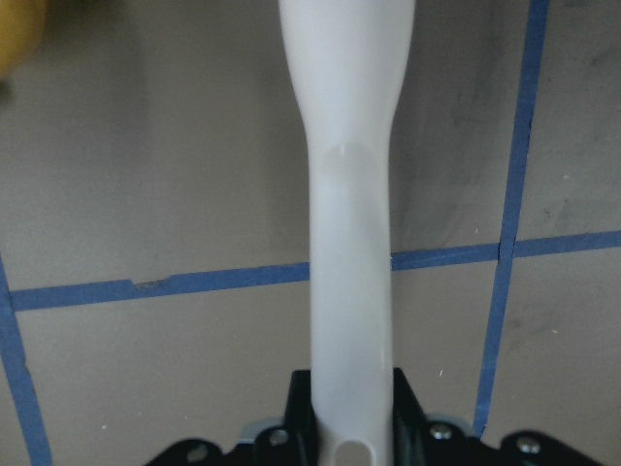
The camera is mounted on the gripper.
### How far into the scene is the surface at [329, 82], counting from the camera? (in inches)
4.7 inches.

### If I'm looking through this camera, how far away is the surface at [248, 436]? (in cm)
11.5 centimetres.

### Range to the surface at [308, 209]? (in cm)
20.9 centimetres.

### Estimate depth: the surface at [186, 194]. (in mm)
194 millimetres.

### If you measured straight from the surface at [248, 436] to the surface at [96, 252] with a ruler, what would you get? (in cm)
11.9 centimetres.

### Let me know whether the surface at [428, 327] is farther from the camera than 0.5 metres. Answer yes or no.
No.

